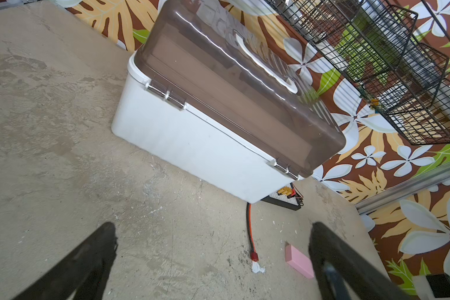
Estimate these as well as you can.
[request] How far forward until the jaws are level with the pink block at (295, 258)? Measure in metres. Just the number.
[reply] 0.168
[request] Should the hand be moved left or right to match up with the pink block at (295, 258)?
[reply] right
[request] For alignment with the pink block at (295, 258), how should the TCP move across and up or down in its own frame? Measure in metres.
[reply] right: 0.163 / down: 0.304
